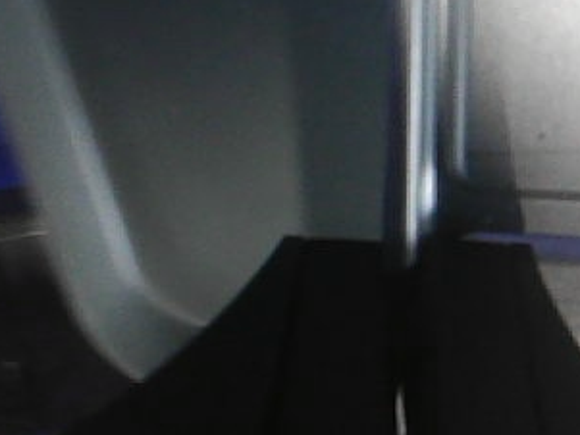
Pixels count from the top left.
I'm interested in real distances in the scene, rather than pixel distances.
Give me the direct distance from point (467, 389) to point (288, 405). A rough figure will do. 16 mm
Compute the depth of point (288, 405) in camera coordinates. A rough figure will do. 87 mm
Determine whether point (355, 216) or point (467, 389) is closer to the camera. Point (467, 389)
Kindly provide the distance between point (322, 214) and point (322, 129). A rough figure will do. 19 mm
